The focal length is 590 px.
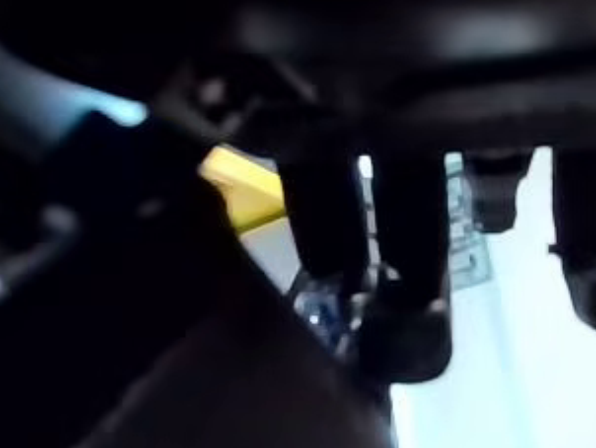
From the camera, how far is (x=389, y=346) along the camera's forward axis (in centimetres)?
9.6

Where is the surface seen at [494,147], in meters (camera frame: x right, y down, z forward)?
(0.019, -0.008, 0.058)

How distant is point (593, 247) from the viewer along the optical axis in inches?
4.29

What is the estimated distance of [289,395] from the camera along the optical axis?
56mm

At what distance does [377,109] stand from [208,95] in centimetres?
1.4

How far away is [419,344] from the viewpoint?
9.7cm

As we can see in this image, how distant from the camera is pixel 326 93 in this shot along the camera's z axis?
50mm

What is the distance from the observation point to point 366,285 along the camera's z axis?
0.105 m

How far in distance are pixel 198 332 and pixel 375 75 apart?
0.089 ft

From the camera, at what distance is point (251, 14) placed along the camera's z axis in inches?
1.82

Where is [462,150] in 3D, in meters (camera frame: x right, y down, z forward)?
(0.016, -0.007, 0.058)

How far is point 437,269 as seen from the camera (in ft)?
0.332

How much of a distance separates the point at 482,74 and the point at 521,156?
0.065m

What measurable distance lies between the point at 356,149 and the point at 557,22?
0.022 metres

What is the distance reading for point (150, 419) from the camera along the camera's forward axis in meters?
0.050

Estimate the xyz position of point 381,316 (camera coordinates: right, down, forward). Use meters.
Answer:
(0.014, 0.016, 0.099)
